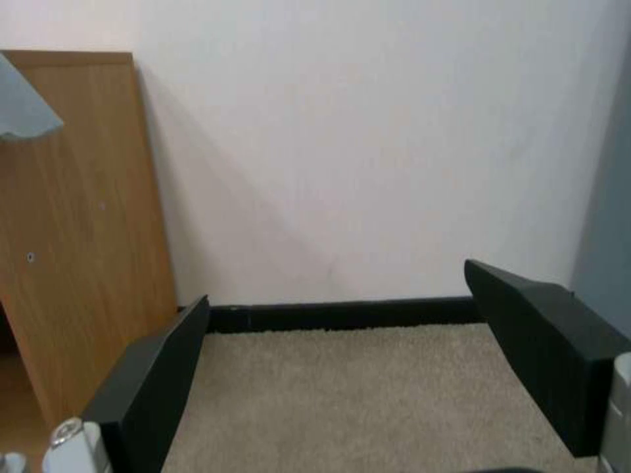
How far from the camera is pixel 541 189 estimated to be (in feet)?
1.980

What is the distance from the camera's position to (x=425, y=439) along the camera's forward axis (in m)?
0.505

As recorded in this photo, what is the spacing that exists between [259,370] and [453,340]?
39.8 cm

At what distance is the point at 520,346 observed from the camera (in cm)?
9.5

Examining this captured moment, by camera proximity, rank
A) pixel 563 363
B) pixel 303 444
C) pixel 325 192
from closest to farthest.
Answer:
pixel 563 363 < pixel 303 444 < pixel 325 192

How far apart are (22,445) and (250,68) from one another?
20.86 inches

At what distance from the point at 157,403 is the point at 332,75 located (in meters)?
0.527

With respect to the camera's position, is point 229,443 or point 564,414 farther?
point 229,443

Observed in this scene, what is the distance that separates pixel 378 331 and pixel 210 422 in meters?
0.359

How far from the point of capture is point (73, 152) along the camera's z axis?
405mm

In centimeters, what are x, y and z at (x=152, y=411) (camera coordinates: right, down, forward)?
(-4.6, 3.6, 9.0)

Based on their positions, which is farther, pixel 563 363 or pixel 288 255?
pixel 288 255

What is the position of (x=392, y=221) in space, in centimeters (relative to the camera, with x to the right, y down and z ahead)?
(15.0, -2.6, 62.9)

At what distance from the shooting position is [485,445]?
0.493 metres

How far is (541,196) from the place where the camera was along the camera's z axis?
0.608 metres

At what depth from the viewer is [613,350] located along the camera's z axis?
0.072 m

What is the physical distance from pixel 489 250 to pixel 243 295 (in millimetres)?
513

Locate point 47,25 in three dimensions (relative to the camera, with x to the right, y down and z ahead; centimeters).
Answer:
(-45.3, -27.1, 53.5)

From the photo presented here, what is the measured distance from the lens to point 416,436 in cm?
51.0

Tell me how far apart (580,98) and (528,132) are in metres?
0.091

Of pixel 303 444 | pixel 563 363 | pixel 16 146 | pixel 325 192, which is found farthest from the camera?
pixel 325 192

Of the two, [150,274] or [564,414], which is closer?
[564,414]

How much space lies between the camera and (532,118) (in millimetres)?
565
